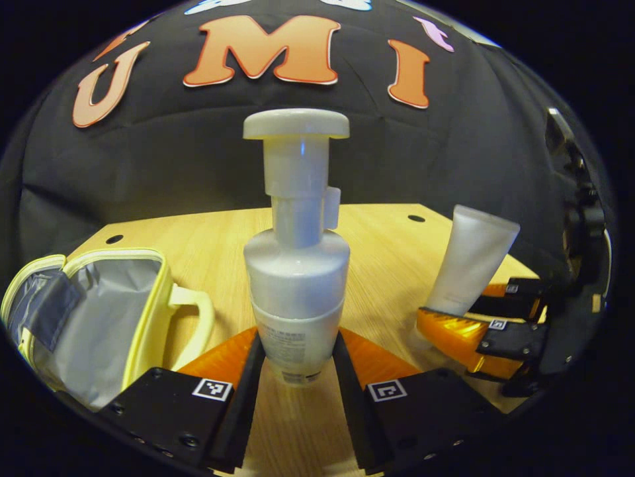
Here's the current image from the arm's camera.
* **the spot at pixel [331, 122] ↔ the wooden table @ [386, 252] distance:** 38.0 centimeters
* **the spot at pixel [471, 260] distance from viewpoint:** 13.3 centimeters
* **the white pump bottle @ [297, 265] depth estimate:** 8.1 centimeters
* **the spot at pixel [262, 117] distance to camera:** 6.3 centimeters
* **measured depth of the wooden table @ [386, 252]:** 41.3 centimeters
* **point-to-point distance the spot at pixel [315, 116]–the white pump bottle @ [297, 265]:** 6.3 centimeters
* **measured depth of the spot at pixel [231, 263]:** 35.9 centimeters
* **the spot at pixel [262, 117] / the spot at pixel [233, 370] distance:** 12.7 centimeters
